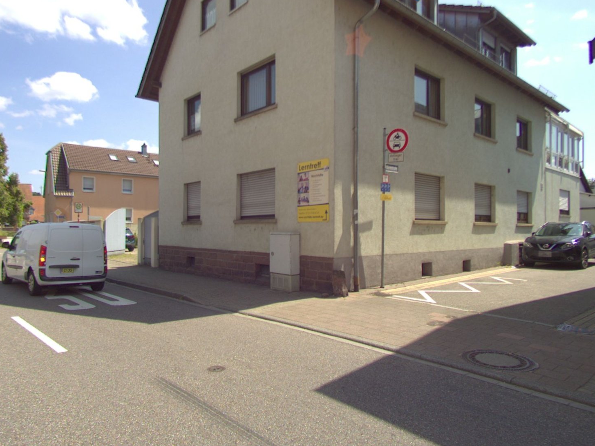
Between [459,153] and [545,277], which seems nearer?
[545,277]

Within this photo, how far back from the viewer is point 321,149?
9409 millimetres

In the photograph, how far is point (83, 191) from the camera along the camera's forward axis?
35.7 m

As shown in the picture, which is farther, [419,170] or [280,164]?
[419,170]

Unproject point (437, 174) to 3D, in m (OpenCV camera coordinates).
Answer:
(4.08, -1.40, 12.45)

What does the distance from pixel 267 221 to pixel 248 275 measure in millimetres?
1703

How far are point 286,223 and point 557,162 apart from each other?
1627 cm

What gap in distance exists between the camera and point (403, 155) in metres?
9.72

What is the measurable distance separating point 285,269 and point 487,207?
887cm

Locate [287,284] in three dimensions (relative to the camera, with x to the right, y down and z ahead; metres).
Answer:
(-0.25, 1.41, 9.74)

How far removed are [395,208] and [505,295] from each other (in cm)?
306

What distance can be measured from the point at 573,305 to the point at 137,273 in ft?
40.7

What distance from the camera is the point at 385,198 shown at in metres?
9.83

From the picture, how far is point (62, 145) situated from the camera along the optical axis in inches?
1487

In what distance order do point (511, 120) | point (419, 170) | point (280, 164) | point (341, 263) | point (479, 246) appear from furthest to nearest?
point (511, 120) → point (479, 246) → point (419, 170) → point (280, 164) → point (341, 263)

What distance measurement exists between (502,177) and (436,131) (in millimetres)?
4930

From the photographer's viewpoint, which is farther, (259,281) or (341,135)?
(259,281)

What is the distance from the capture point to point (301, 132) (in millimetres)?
9870

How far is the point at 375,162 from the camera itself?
1013 cm

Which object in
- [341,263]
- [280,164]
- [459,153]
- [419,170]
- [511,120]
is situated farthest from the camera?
[511,120]

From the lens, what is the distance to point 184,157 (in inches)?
549

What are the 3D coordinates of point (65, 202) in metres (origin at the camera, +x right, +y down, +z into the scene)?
(-20.75, -1.78, 34.69)

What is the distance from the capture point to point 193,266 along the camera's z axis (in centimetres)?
1387
